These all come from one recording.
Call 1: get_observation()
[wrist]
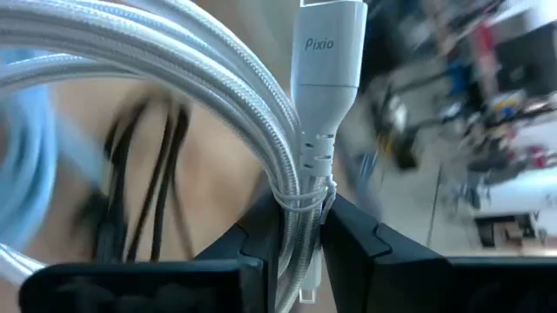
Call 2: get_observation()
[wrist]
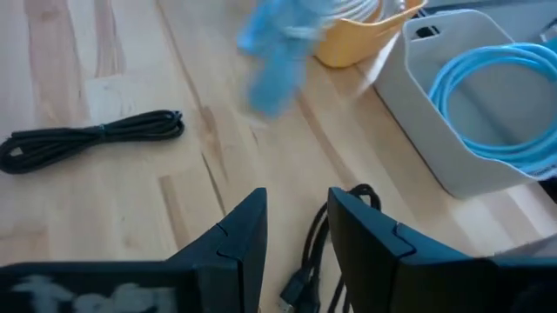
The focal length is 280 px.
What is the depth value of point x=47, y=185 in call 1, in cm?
16 centimeters.
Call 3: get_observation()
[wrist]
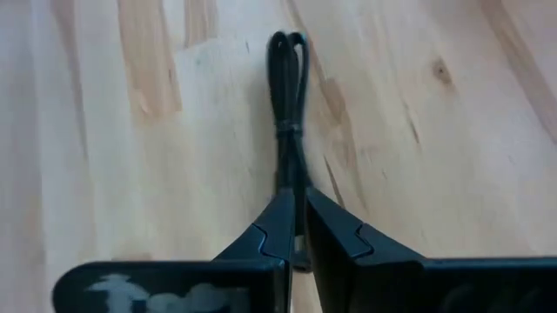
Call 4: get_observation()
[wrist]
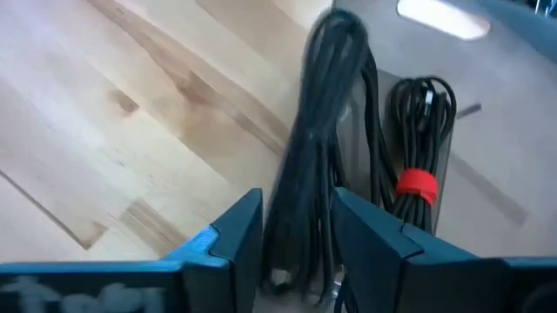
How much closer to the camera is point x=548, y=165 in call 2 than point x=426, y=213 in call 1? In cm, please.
320 centimeters.
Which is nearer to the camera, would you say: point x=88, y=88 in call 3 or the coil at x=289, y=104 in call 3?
The coil at x=289, y=104 in call 3.
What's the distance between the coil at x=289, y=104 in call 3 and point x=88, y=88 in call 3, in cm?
18 centimeters.
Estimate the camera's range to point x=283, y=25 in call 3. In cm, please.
20 centimeters.
